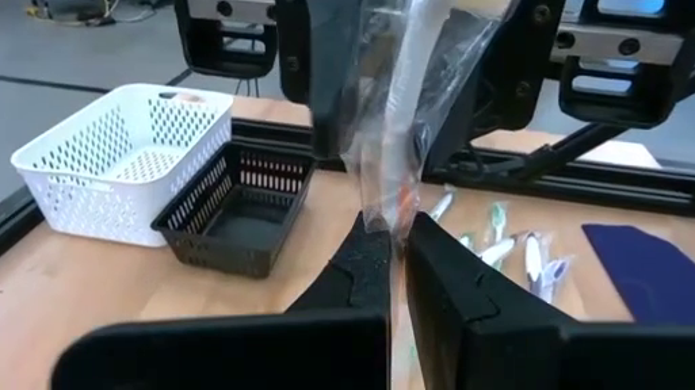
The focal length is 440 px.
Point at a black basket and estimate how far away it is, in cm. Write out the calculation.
Pixel: (224, 222)
Opposite edges: (178, 195), (294, 220)
Apparent span = sqrt((294 - 178)**2 + (220 - 195)**2) = 119 px
Actual span ~ 11.3 cm
Distance = focal length * actual span / apparent span = 440 * 11.3 / 119 = 41.8 cm
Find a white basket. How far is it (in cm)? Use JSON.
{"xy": [110, 164], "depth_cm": 51.5}
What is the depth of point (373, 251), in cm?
8.2
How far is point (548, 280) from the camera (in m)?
0.39
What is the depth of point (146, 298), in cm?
36.9
